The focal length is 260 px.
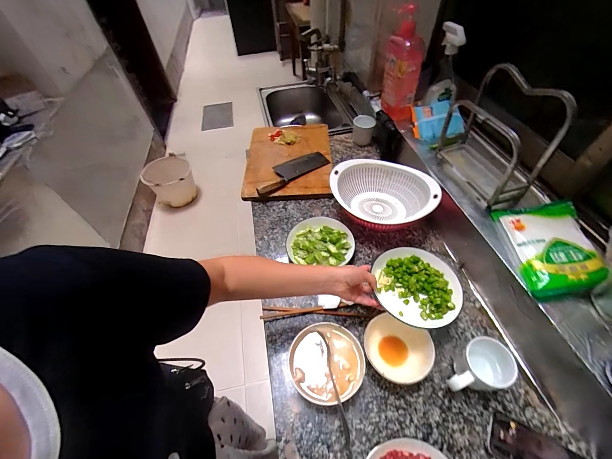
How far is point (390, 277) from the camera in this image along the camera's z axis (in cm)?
54.9

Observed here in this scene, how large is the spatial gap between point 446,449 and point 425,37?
3.804 feet

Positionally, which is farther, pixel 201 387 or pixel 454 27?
pixel 454 27

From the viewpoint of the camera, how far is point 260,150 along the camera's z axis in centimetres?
95.9

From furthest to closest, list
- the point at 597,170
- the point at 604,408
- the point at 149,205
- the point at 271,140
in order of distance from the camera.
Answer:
the point at 149,205 → the point at 271,140 → the point at 597,170 → the point at 604,408

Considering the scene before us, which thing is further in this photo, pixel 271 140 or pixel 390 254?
pixel 271 140

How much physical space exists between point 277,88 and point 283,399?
1305mm

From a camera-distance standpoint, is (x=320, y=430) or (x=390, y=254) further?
(x=390, y=254)

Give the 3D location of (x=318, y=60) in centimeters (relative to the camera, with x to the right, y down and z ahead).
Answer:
(5.4, -75.4, 117.9)

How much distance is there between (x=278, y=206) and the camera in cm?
81.1

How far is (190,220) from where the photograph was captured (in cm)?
186.5

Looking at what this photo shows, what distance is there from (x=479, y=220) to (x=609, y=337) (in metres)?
0.28

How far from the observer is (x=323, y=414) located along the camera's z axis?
484 millimetres

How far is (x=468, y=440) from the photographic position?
1.479 ft

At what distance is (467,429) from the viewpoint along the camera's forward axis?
1.506ft

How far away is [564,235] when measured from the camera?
49.5 centimetres

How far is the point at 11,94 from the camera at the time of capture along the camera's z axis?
1043mm

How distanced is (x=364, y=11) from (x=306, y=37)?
0.25 m

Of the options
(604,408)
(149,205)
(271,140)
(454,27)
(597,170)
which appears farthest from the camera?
(149,205)

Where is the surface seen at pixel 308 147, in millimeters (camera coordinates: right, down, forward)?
(9, -303, 972)

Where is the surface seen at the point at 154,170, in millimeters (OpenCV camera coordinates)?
(-939, -367, 1635)

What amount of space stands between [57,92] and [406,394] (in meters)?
1.76

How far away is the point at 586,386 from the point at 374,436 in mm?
381
